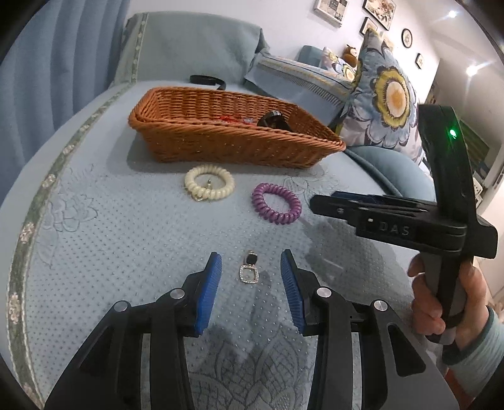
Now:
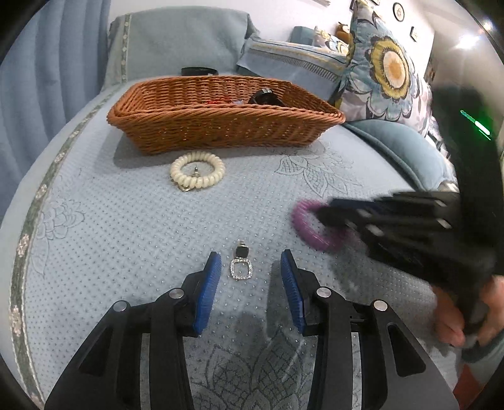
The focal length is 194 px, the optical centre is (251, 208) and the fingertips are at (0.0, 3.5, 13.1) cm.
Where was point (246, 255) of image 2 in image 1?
[254, 263]
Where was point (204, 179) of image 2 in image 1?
[216, 192]
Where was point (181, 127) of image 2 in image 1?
[198, 140]
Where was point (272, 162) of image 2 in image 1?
[276, 181]
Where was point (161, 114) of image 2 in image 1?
[183, 126]
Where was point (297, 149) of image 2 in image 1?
[299, 171]
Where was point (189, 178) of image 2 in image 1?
[203, 190]
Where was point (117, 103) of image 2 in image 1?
[137, 107]
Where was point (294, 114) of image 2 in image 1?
[302, 140]
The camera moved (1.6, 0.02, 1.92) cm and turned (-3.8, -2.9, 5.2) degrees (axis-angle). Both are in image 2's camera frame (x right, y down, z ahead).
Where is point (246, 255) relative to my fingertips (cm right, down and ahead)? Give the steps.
Same point in image 1: (254, 263)
Lens distortion: small
With the camera's turn undone = (254, 263) rotated by (3.8, 2.9, -5.2) degrees = (268, 249)
Shift in x = 268 - 246 = 22 px
Pixels from centre = 268 - 251 = 17 px
Depth = (focal length * move right - pixels from centre * move ahead) / shift = (194 * 1.6 - 17 * 1.92) / 22 = (310.4 - 32.64) / 22 = 277.76 / 22 = 12.6 cm
Right of the camera = (x - centre x) * depth / focal length = (246 - 251) * 12.6 / 194 = -0.3 cm
Down from the camera = (y - centre y) * depth / focal length = (255 - 208) * 12.6 / 194 = 3.1 cm
Offset = (right, down, depth) - fingertips = (-0.3, 3.1, 12.6) - (0.0, 3.5, 13.1) = (-0.3, -0.4, -0.5) cm
Would closing now pinch that exact spot? yes
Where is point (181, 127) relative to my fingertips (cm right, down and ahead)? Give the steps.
Same point in image 1: (198, 140)
Lens distortion: too large to triangulate
Depth: about 17.3 cm
Right of the camera: about -6.9 cm
Down from the camera: about -8.1 cm
Offset = (right, down, depth) - fingertips = (-6.9, -8.1, 17.3) - (0.0, 3.5, 13.1) = (-6.9, -11.6, 4.2) cm
Would closing now pinch that exact spot? no
